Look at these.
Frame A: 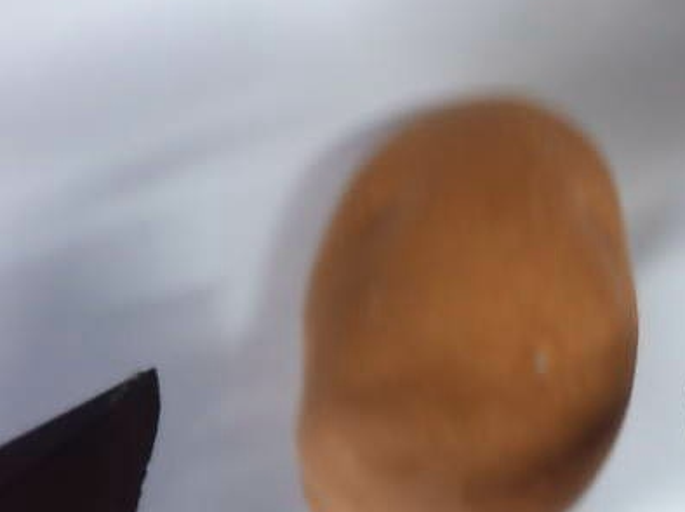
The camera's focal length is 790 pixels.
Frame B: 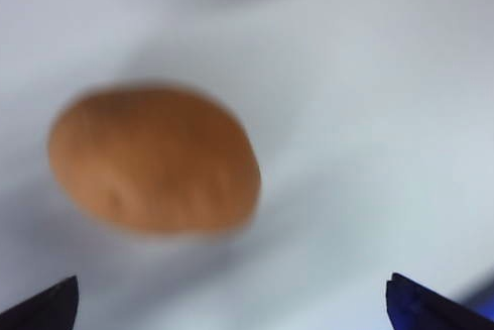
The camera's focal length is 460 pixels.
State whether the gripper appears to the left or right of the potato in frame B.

right

